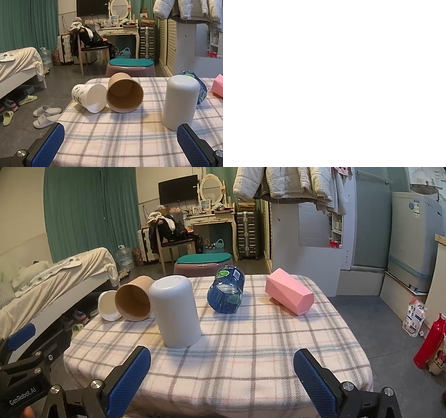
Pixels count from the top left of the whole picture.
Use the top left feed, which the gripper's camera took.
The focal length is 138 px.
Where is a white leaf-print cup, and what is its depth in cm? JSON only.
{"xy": [89, 96], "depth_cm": 31.1}
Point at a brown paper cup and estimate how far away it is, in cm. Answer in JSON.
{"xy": [124, 92], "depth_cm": 39.4}
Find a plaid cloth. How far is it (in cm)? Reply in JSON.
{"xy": [125, 144], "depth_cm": 23.6}
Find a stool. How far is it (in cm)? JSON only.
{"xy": [131, 67], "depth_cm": 85.0}
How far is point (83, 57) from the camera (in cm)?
242.7
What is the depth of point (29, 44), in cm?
299.9
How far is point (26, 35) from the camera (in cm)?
281.7
